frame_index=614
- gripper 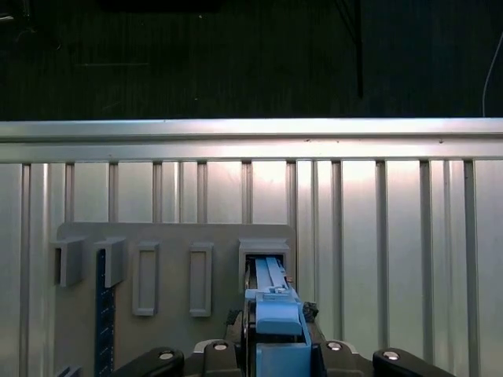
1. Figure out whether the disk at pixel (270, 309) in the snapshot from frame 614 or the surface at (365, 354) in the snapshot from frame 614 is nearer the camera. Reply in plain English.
Closer: the disk at pixel (270, 309) in the snapshot from frame 614
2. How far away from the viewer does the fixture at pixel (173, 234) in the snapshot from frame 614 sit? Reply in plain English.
0.266m or so.
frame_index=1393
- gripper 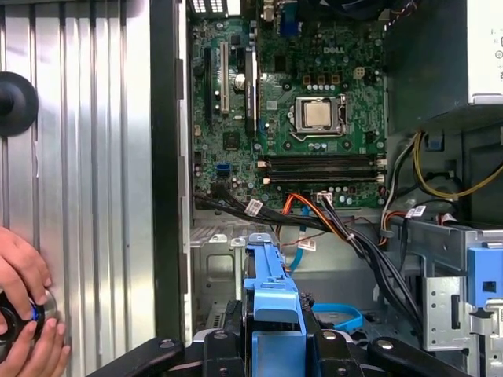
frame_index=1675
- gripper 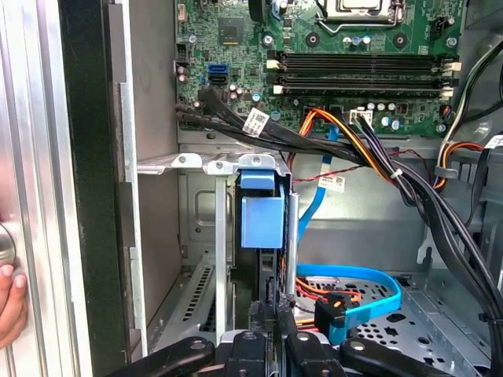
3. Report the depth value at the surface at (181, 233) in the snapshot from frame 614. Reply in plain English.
Maybe 0.266m.
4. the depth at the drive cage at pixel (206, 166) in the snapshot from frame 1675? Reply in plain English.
The drive cage at pixel (206, 166) in the snapshot from frame 1675 sits about 0.151m away.
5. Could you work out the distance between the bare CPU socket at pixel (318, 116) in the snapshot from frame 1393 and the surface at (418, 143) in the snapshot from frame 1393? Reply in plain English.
0.126m or so.
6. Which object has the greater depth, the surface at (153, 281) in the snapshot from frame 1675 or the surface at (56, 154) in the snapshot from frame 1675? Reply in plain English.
The surface at (56, 154) in the snapshot from frame 1675, it's more distant.
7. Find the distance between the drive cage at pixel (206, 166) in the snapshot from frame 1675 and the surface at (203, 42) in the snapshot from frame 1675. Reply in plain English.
Looks like 0.171m.
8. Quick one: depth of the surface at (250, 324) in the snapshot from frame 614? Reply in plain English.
About 0.126m from the camera.
